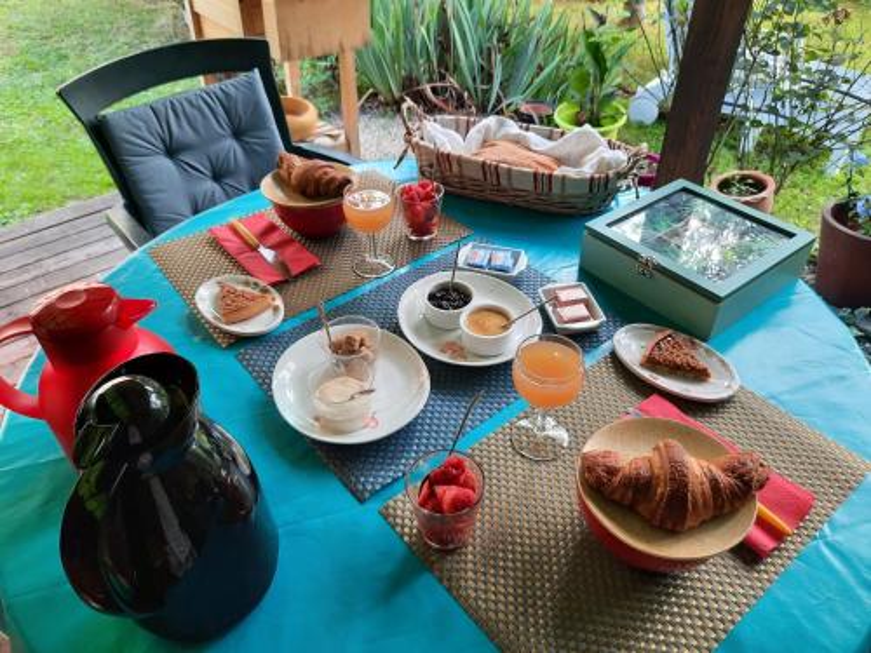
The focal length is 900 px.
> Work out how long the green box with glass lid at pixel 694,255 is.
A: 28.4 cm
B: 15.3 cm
A
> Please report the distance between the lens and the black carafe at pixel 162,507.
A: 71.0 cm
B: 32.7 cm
A
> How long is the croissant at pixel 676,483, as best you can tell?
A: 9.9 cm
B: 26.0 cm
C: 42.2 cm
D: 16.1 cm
D
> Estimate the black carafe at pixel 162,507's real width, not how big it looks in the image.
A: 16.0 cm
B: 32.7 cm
A
